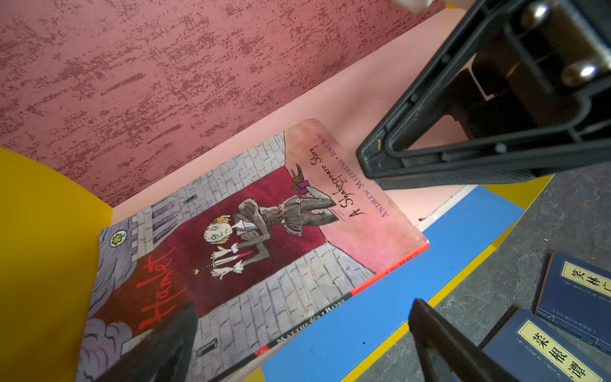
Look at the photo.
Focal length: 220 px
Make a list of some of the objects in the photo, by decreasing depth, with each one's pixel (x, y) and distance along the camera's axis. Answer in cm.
- dark blue book: [529, 350]; 35.6 cm
- Hamlet book: [264, 244]; 14.3 cm

